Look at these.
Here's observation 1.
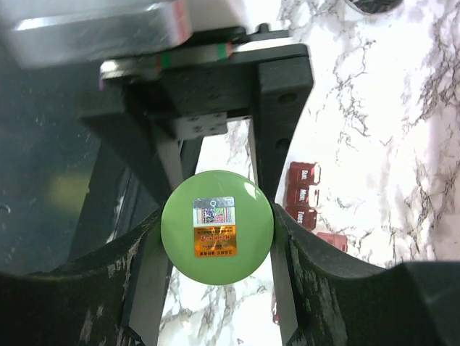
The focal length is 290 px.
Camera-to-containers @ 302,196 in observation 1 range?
359 mm
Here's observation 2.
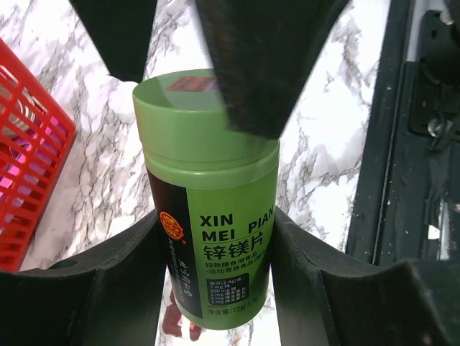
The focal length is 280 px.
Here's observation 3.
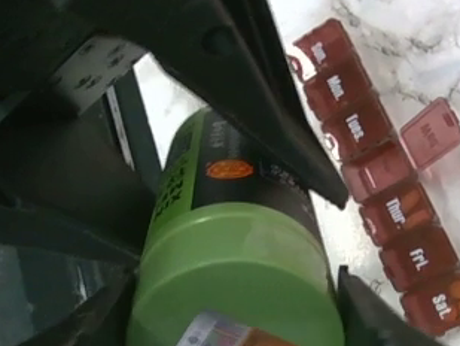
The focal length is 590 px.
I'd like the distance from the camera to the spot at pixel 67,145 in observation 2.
369 mm
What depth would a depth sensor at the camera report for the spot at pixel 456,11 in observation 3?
353 mm
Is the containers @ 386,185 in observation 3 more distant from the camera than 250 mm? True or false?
true
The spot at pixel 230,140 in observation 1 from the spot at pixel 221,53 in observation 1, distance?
305 mm
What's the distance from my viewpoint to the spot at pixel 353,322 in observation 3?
120 mm
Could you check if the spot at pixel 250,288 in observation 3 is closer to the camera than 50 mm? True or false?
false
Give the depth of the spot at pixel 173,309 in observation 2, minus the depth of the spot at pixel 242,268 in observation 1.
170 mm
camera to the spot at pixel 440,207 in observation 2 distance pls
321 mm
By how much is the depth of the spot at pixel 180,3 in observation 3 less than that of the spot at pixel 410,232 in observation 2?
195 mm
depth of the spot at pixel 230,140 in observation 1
415 mm
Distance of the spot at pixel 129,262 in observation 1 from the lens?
85 mm
